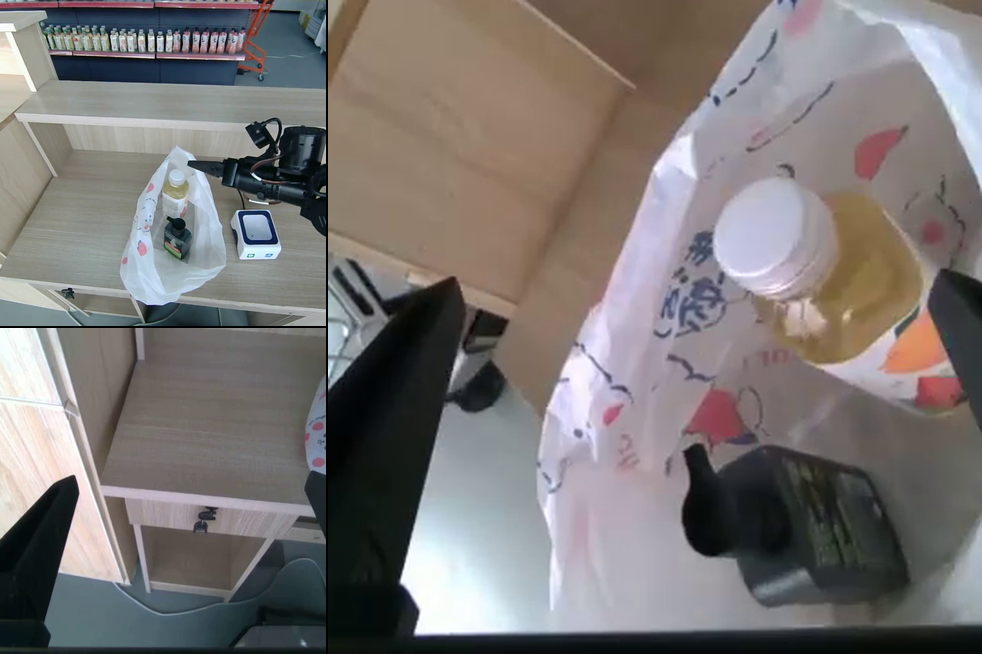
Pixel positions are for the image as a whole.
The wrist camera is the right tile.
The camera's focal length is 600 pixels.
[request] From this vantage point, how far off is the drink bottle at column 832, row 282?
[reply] I'd say 21.0 centimetres.
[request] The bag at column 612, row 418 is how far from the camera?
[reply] Close to 27.2 centimetres.
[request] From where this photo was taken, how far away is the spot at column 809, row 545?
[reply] It's roughly 24.8 centimetres from the lens.
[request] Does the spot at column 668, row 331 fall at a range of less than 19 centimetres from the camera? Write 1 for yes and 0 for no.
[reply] 0
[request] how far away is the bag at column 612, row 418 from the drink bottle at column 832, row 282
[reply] Close to 11.8 centimetres.
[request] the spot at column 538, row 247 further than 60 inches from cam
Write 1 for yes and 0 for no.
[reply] 0
